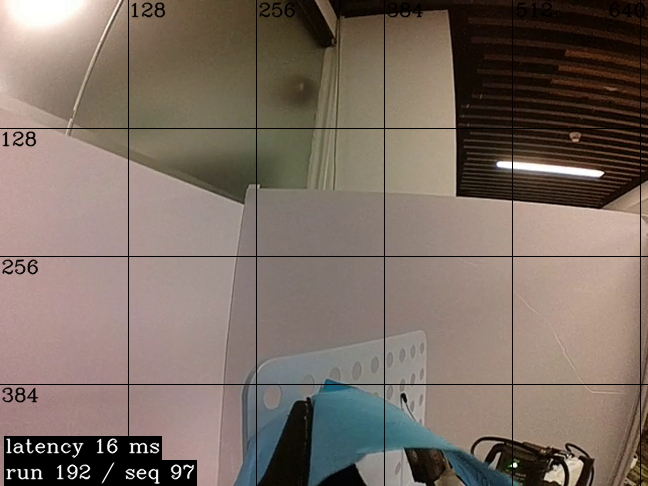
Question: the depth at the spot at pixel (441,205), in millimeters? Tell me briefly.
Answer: The spot at pixel (441,205) sits about 724mm away.

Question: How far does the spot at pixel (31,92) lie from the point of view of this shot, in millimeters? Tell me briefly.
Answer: Roughly 364mm.

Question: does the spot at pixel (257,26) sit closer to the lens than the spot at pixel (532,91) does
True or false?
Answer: true

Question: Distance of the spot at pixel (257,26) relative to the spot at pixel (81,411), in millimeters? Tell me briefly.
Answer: Close to 1093mm.

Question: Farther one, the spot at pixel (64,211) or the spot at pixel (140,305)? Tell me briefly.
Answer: I think the spot at pixel (140,305).

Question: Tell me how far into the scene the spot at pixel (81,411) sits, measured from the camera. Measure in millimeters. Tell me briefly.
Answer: Approximately 438mm.

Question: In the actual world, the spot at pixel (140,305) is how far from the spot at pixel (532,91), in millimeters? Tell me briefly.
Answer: Around 2377mm, point to point.

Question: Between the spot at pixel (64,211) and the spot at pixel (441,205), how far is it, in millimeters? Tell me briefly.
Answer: I get 721mm.

